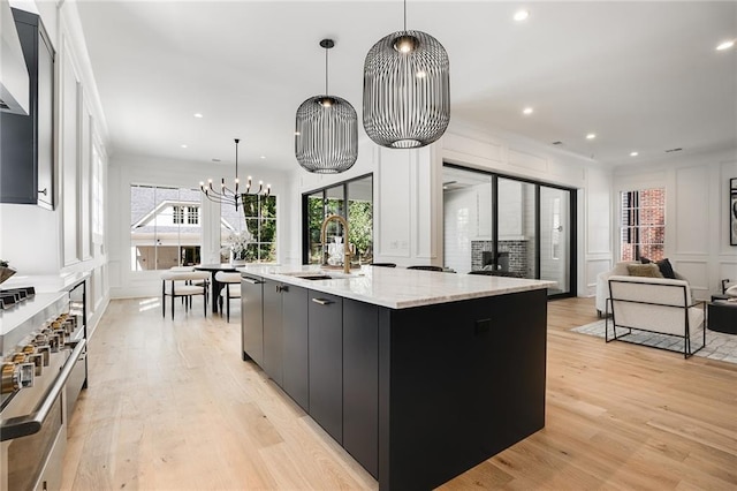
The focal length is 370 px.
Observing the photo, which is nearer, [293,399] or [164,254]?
[293,399]

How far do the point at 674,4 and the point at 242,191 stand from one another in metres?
7.51

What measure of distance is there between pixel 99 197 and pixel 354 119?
4.55 m

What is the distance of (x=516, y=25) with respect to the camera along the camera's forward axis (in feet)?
9.62

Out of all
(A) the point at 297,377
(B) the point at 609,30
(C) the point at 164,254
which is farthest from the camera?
(C) the point at 164,254

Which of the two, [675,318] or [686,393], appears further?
[675,318]

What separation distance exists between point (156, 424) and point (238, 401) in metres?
0.50

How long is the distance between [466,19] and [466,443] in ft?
9.52

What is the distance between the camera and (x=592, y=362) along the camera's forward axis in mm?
3324

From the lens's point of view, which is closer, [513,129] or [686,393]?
[686,393]

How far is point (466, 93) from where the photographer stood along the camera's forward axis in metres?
4.25

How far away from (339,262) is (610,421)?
2.29 m

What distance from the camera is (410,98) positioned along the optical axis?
253 cm

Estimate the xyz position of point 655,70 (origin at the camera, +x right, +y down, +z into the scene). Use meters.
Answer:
(2.84, -1.73, 3.66)

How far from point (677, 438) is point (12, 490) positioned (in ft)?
9.37

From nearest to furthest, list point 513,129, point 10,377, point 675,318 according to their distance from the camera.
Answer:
point 10,377, point 675,318, point 513,129

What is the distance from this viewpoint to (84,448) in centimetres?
193

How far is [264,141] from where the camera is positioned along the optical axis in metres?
6.23

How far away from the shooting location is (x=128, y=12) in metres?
2.74

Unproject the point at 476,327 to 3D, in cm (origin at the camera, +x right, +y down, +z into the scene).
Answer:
(51, 39, 176)

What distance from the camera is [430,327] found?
5.20ft

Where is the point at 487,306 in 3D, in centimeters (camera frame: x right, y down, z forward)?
(59, 30, 182)

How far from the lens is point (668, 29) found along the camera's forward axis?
9.76 ft
